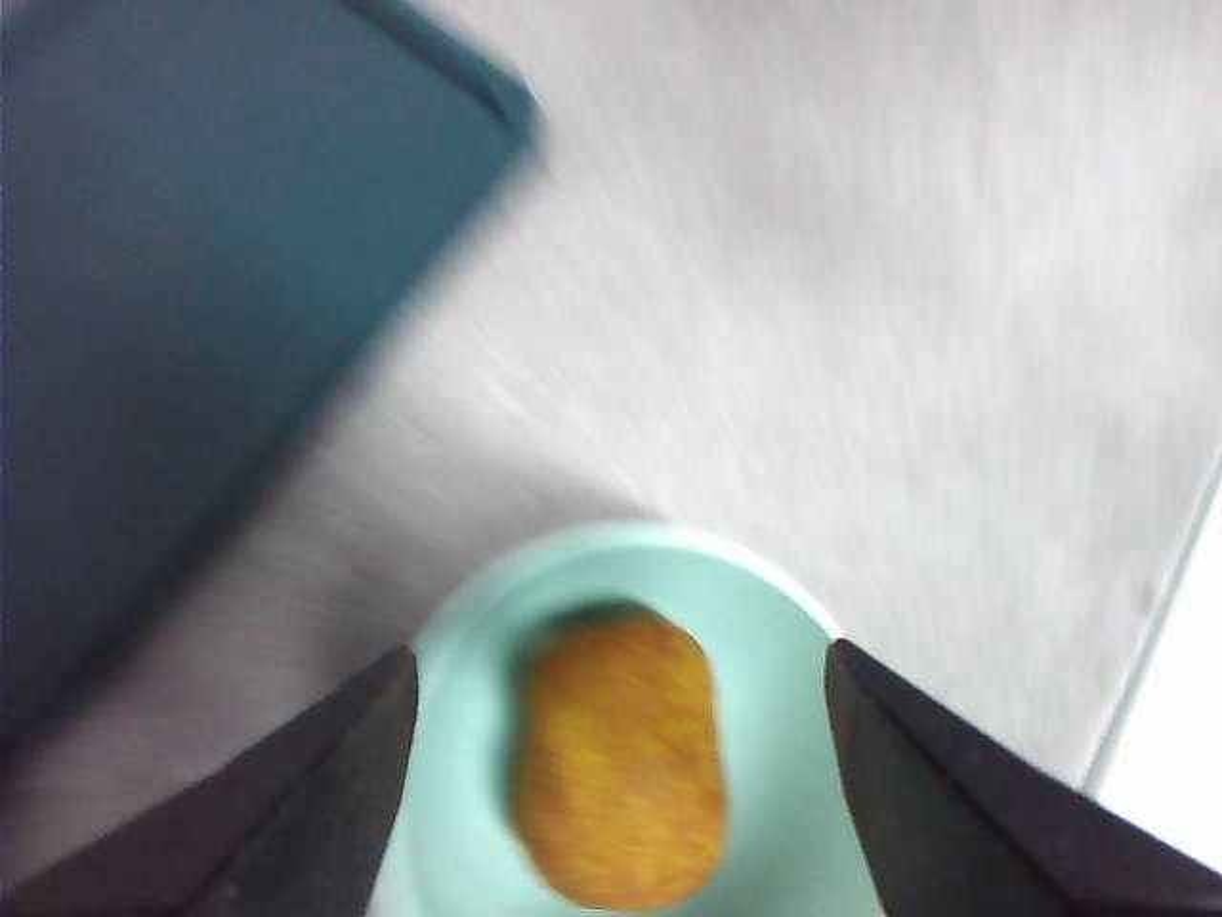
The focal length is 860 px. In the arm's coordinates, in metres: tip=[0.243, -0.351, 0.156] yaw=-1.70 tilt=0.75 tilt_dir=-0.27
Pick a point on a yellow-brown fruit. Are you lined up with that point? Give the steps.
Yellow-brown fruit: pixel (621, 755)
Going straight down, the gripper lands at: (583, 723)
Offset right in the image ≈ 0.008 m
Offset up in the image ≈ -0.007 m
Image right, in the arm's axes = (cos(yaw), sin(yaw)) = (cos(-1.70), sin(-1.70)) = (-0.129, -0.992)
Image up, in the arm's axes = (-sin(yaw), cos(yaw)) = (0.992, -0.129)
Move = offset right · image right + offset up · image up = 0.008 · (-0.129, -0.992) + (-0.007) · (0.992, -0.129) = (-0.008, -0.007) m
Goal = tip + move = (0.243, -0.351) + (-0.008, -0.007) = (0.235, -0.358) m
Distance to move = √((-0.008)² + (-0.007)²) = 0.011 m
Lined up (within 0.02 m)? 0.011 < 0.02, so yes
